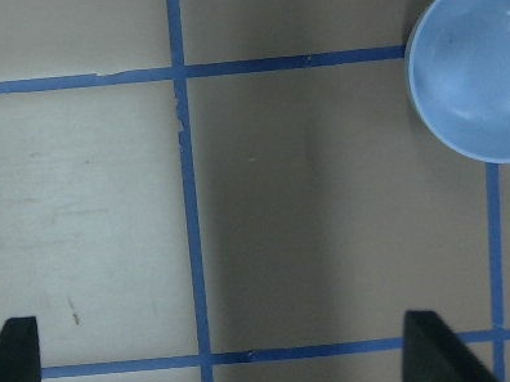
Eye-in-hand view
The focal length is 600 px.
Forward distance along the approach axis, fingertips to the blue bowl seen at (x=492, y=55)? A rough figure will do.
approximately 12 in
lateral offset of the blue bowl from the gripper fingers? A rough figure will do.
right: 9 in
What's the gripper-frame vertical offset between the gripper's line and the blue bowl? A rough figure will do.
up: 3 in
